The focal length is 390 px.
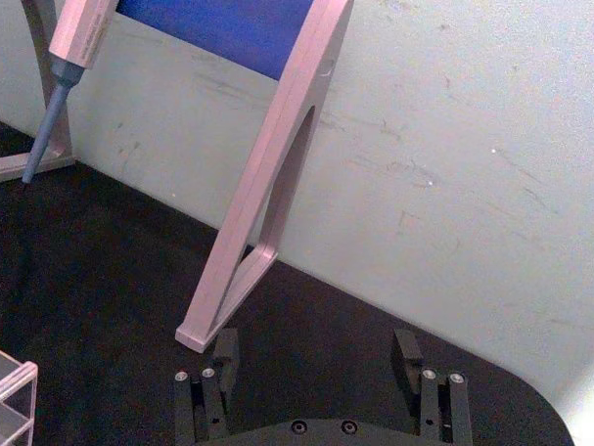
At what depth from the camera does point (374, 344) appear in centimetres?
38.1

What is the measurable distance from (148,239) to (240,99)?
6.97 inches

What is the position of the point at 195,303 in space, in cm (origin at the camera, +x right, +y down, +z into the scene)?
(-7.8, 6.2, 29.6)

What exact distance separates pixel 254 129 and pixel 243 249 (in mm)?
181

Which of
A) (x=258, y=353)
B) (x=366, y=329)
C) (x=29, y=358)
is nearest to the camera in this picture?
(x=29, y=358)

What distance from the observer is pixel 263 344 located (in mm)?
332

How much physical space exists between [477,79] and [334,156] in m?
0.149

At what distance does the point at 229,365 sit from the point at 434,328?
34.9 centimetres

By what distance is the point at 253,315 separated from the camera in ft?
1.177

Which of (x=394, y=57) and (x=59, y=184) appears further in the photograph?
(x=59, y=184)

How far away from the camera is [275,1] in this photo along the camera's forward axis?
255 mm

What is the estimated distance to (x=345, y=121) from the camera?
1.265 feet

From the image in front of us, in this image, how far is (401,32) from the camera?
345 millimetres

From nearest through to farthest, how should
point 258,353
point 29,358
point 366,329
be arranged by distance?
1. point 29,358
2. point 258,353
3. point 366,329

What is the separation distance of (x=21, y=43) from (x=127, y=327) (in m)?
0.401

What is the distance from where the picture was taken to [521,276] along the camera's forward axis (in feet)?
1.283

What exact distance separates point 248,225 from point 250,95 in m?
0.191

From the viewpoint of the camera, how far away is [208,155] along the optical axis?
0.444 m

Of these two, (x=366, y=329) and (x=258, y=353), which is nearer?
(x=258, y=353)

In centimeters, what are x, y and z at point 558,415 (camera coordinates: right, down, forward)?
(26.4, 19.5, 38.8)

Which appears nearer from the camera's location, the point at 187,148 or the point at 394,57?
the point at 394,57

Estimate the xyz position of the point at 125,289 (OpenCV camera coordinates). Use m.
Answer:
(-0.147, 0.058, 0.330)

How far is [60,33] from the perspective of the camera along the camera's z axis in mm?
258
